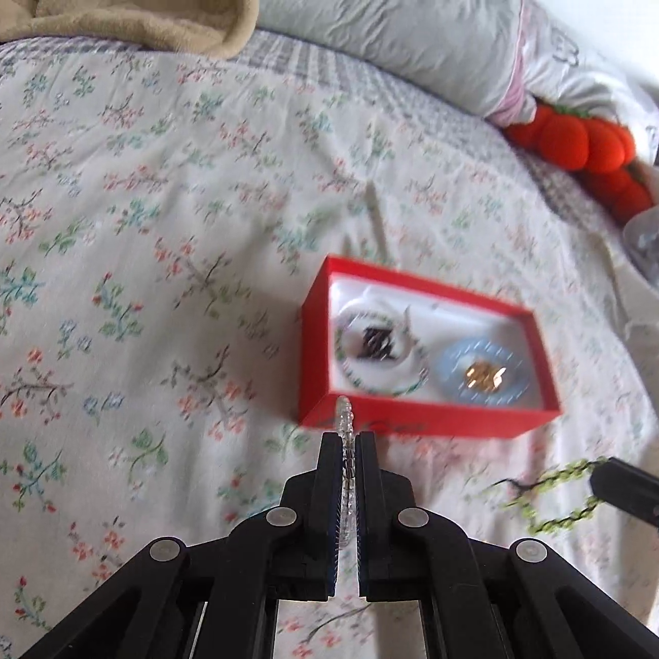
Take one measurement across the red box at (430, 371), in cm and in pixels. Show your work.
True size ≈ 10.6 cm
Endpoints: (426, 435), (436, 282)
Size in the image = √((436 - 426)² + (435 - 282)²) = 153 px
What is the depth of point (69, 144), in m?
0.252
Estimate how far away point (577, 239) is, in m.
0.532
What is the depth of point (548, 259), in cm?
48.2
